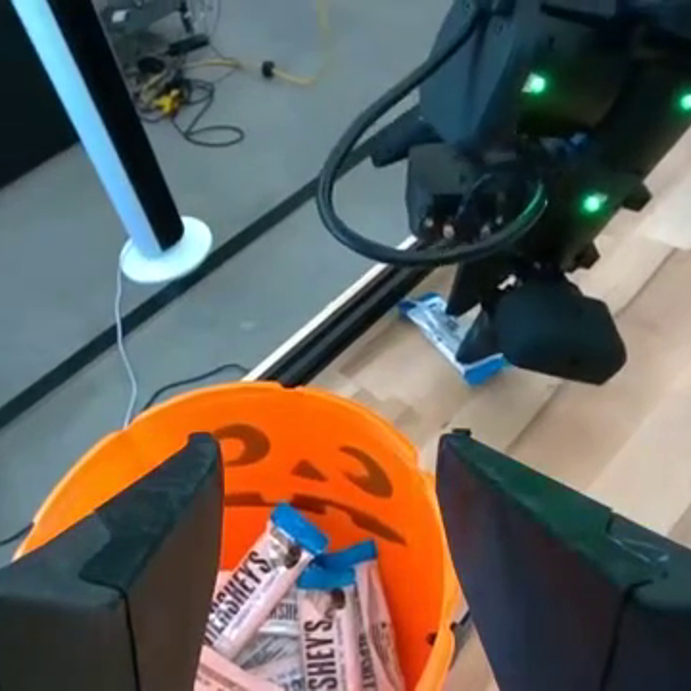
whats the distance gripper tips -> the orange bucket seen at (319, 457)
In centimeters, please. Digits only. 20.3
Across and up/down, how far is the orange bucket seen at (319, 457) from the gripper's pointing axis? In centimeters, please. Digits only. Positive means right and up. (1.1, -10.0)
